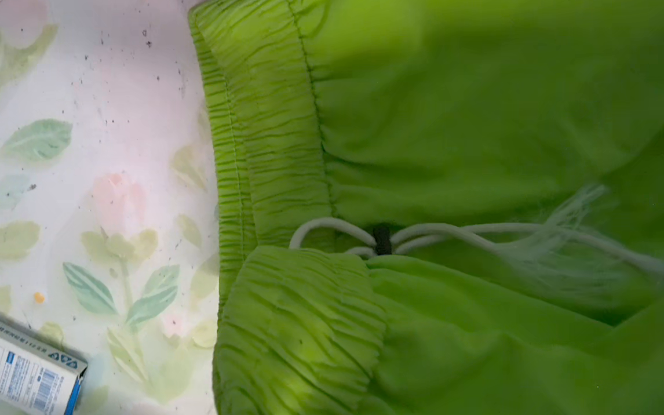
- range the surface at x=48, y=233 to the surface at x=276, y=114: 17.9 centimeters
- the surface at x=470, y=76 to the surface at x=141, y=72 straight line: 20.0 centimeters
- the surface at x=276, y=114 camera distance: 22.8 centimeters
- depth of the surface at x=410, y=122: 24.9 centimeters
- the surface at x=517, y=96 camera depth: 25.8 centimeters
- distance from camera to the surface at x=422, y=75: 24.7 centimeters
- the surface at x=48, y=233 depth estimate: 24.0 centimeters
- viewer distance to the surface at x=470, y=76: 25.3 centimeters
